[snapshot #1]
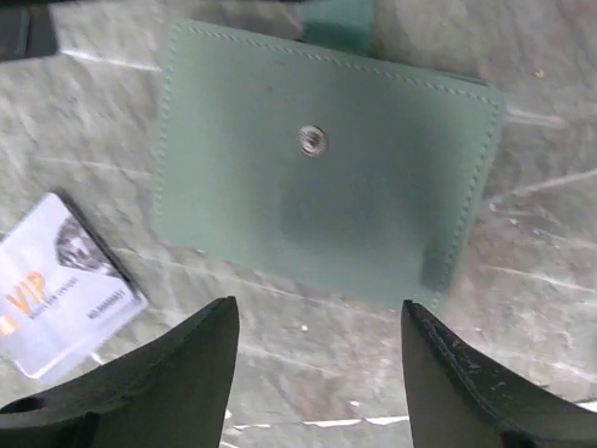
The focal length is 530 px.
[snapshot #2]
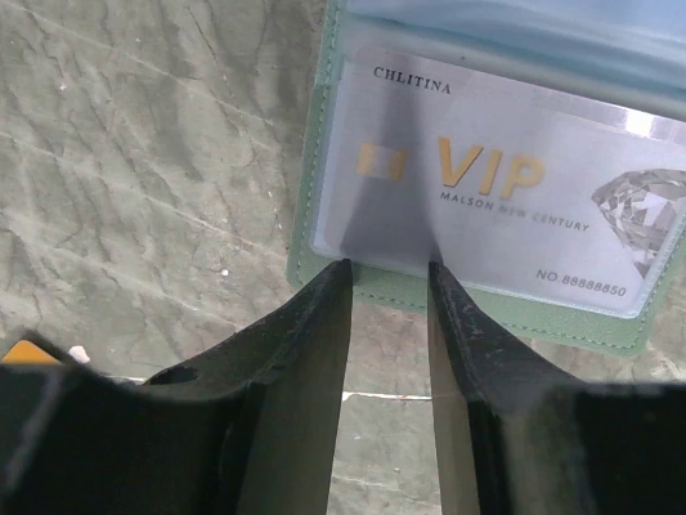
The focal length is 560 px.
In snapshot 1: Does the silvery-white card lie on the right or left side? Left.
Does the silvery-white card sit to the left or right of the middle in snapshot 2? Right.
